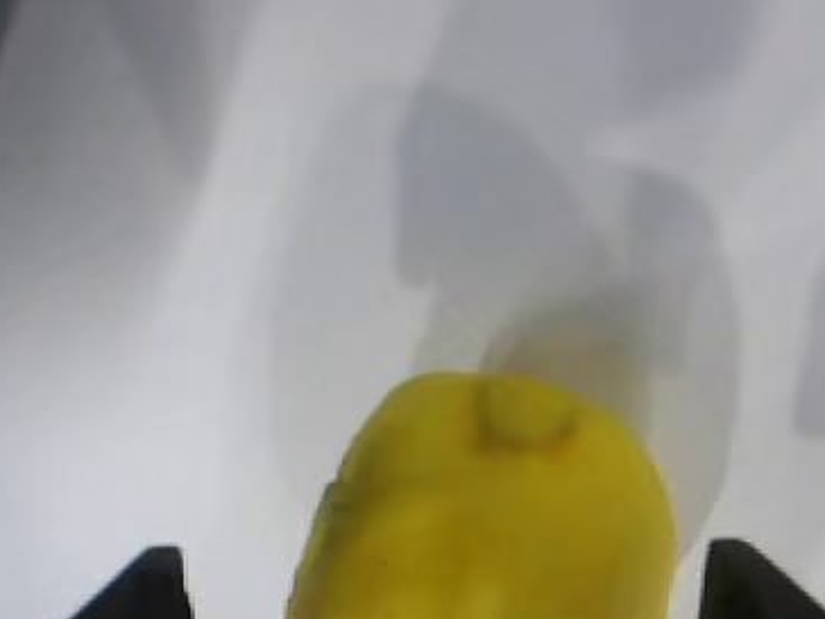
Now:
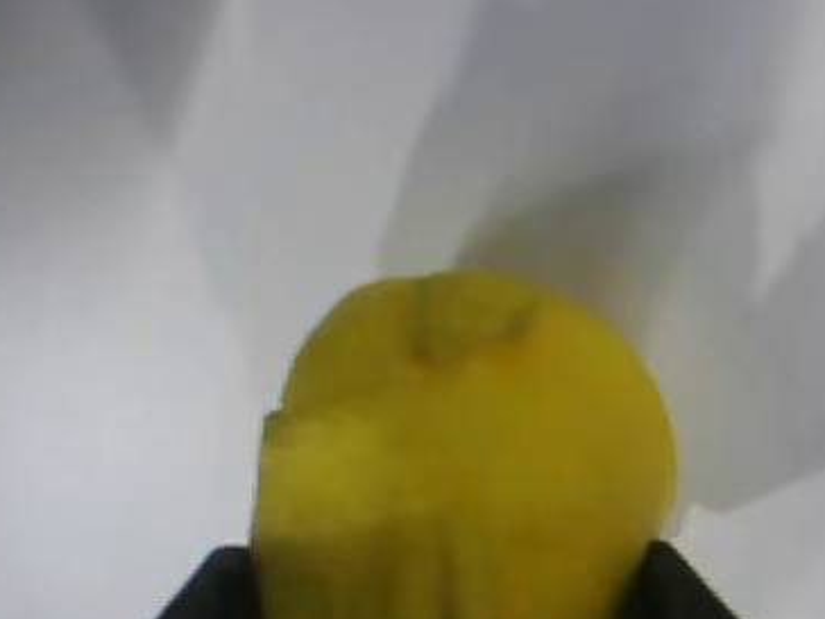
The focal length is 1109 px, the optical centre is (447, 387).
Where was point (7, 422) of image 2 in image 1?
[96, 497]
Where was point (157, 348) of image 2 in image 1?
[222, 437]
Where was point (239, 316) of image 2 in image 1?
[290, 412]
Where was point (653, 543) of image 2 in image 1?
on the gripper
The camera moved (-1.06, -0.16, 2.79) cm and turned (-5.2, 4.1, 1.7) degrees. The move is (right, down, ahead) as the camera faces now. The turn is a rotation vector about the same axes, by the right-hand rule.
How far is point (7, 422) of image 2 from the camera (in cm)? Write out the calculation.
Match in image 1: (96, 497)
Lens distortion: small
With the camera's turn undone = (96, 497) rotated by (5.2, -4.1, -1.7) degrees = (11, 409)
Shift in y = 409 - 422 = -13 px
Pixels from centre = 409 - 387 = 22 px
Depth = (focal length × move down - pixels from centre × move ahead) / shift = (1109 × (-0.16) - 22 × 2.79) / (-13) = (-177.44 - 61.38) / (-13) = -238.82 / (-13) = 18.4 cm
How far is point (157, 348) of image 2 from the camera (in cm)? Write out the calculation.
Match in image 1: (222, 437)
Lens distortion: small
With the camera's turn undone = (222, 437) rotated by (5.2, -4.1, -1.7) degrees = (138, 344)
Shift in x = 138 - 157 = -19 px
Pixels from centre = 138 - 447 = -309 px
Depth = (focal length × move right - pixels from centre × move ahead) / shift = (1109 × (-1.06) - (-309) × 2.79) / (-19) = (-1175.54 - (-862.11)) / (-19) = -313.43 / (-19) = 16.5 cm
